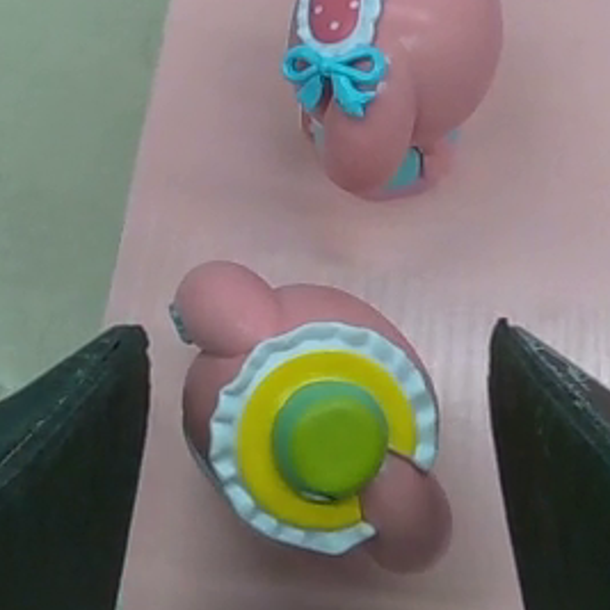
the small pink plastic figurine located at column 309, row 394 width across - 3.9 cm
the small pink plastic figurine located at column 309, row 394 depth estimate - 13.0 cm
